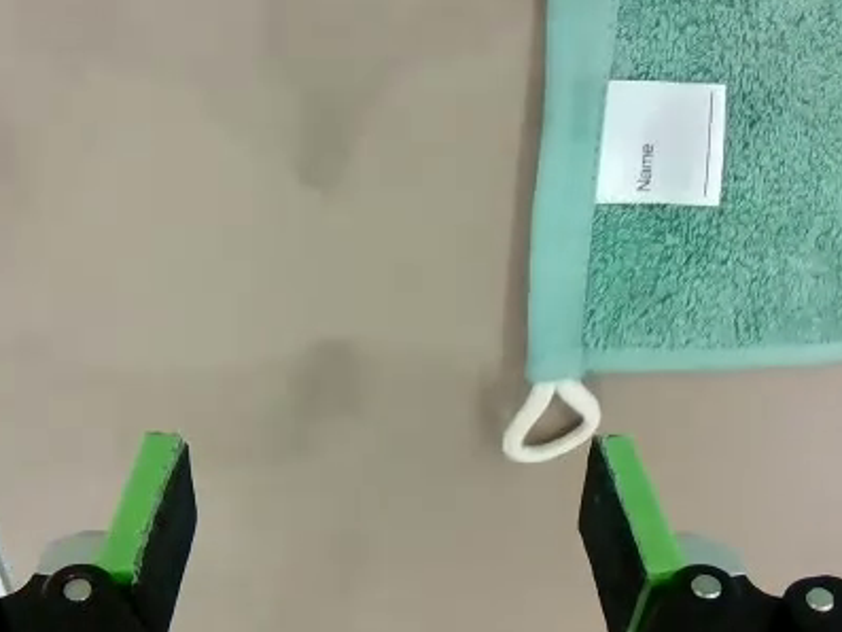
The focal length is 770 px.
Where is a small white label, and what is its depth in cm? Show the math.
Position in the image: (664, 128)
Edge pixels: (658, 203), (664, 84)
Apparent size = sqrt((664 - 658)^2 + (203 - 84)^2) = 119 px
Physical size ≈ 3.1 cm
Depth = focal length * physical size / apparent size = 770 * 3.1 / 119 = 20.1 cm
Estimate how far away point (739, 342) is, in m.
0.210
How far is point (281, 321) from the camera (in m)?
0.206
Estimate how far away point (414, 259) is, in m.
0.201
